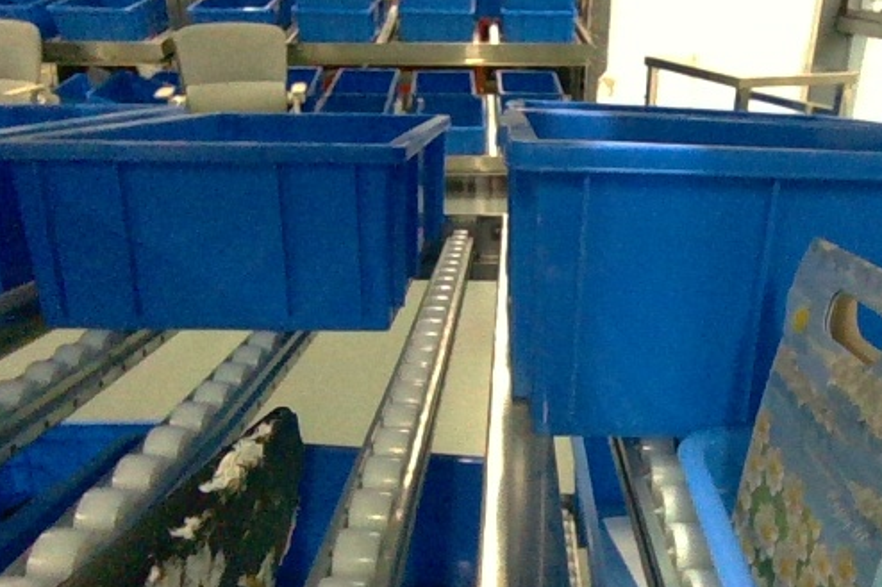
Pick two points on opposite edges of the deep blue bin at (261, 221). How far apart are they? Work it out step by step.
Physical span ≈ 47.2 cm
Opposite edges: (24, 221), (443, 221)
Span in pixels = 443 − 24 = 419 px
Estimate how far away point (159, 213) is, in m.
0.608
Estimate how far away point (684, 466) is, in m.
0.380
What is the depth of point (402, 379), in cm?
57.3
